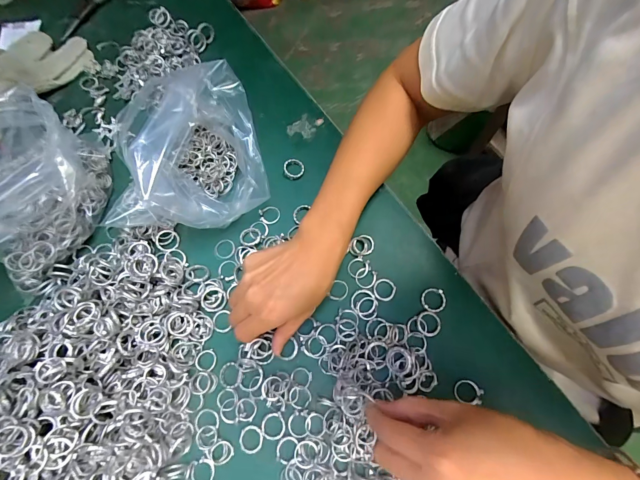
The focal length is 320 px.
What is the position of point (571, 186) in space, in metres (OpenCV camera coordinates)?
(0.151, -0.032, 0.195)

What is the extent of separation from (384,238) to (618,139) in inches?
8.12

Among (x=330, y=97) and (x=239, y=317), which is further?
(x=330, y=97)

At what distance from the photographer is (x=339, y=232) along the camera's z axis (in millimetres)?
297

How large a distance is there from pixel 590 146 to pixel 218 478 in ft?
1.255

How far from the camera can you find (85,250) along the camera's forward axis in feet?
1.212

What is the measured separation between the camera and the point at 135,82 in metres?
0.419

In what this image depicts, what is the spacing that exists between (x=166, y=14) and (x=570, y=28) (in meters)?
0.484

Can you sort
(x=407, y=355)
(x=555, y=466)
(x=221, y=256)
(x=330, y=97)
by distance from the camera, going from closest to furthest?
(x=555, y=466)
(x=407, y=355)
(x=221, y=256)
(x=330, y=97)

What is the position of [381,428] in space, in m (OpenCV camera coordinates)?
(0.043, 0.132, 0.227)

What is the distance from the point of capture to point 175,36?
1.479 feet

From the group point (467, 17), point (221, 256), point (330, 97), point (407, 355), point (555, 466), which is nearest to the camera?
point (555, 466)

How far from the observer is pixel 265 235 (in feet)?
1.180

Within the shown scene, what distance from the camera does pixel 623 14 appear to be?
0.163 metres

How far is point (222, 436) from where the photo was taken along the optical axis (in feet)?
0.993

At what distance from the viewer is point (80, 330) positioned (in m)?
0.286

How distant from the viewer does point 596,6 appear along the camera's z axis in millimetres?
171

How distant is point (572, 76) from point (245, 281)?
26.7 cm

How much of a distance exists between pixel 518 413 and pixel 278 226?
0.291 metres

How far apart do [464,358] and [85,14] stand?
67.8 cm

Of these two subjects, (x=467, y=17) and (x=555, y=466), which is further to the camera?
(x=467, y=17)

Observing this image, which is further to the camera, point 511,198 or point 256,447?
point 256,447

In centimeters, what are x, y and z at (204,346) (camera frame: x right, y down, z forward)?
(-11.6, 10.7, 32.6)
